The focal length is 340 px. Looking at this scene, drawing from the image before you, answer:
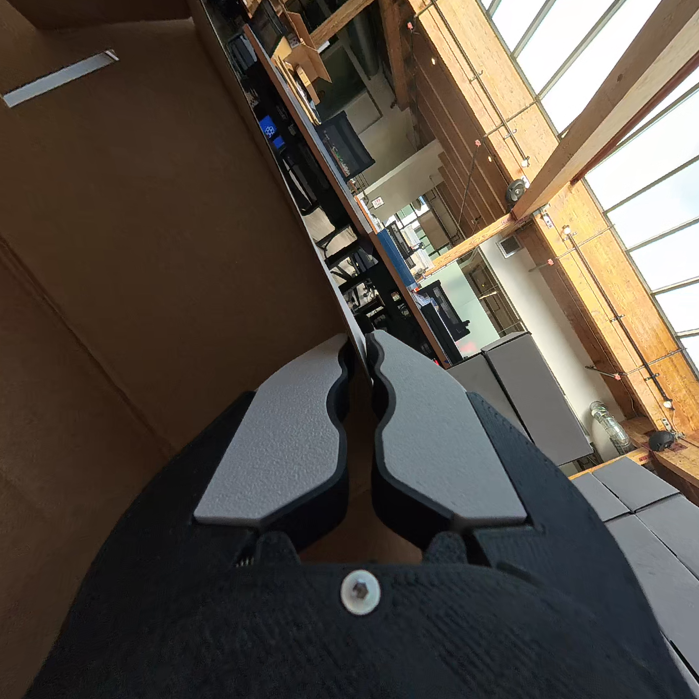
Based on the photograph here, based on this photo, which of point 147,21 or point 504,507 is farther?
point 147,21

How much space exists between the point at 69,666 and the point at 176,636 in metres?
0.015

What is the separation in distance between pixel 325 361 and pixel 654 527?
0.443 metres

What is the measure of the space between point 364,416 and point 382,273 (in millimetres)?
1618

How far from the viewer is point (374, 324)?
96.05 inches

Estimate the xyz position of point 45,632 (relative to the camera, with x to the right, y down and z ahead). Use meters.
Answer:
(-0.084, 0.078, 0.094)

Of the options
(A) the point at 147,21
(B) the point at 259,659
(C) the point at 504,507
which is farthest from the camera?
(A) the point at 147,21

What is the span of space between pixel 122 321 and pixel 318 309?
0.271ft

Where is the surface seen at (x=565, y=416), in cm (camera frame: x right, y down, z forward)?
(24.6, 7.7, 37.5)

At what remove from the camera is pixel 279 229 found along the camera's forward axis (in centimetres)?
13.6

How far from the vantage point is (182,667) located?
1.67 inches

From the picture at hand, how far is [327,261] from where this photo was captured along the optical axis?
206.6 cm

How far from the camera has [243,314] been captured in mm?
145

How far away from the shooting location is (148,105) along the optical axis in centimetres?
12.7

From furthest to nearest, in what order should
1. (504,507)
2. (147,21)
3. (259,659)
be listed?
(147,21), (504,507), (259,659)

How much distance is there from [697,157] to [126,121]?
678.4cm

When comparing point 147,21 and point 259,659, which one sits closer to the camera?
point 259,659

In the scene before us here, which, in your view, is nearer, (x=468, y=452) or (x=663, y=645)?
(x=663, y=645)

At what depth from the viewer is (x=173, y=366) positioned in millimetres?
150

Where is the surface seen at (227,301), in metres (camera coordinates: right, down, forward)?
(-0.051, -0.020, 0.143)

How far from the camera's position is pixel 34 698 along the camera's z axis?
43mm

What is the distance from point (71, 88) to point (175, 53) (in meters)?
0.040

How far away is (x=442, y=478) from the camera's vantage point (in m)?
0.070
